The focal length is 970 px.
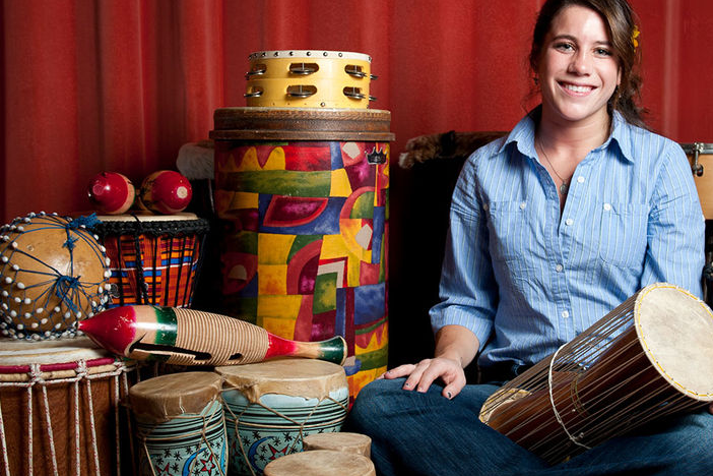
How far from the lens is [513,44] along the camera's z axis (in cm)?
338

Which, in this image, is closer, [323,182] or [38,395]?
[38,395]

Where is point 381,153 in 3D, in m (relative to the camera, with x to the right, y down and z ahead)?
(0.07, -0.22, 2.54)

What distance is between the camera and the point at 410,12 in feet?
10.8

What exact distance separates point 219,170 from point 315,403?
0.75m

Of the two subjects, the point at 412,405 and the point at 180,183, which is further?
the point at 180,183

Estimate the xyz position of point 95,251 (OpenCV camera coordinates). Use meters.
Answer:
(-0.55, 0.03, 2.11)

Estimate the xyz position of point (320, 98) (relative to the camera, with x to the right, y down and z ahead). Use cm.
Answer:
(-9, -35, 244)

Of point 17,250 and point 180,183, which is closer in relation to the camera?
point 17,250

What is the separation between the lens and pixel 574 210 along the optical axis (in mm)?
2190

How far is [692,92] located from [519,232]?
1.80m

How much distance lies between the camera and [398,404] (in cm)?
207

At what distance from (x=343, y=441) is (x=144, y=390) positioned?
402mm

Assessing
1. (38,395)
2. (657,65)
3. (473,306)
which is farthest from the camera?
(657,65)

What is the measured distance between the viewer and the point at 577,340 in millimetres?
1901

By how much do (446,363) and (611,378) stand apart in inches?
17.8

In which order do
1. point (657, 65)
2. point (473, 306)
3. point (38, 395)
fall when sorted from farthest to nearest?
point (657, 65)
point (473, 306)
point (38, 395)

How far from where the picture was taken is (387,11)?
3.31 m

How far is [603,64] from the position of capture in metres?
2.17

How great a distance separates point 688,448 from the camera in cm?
179

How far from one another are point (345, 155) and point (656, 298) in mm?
928

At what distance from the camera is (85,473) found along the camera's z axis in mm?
2002

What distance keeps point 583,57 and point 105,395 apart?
4.15ft
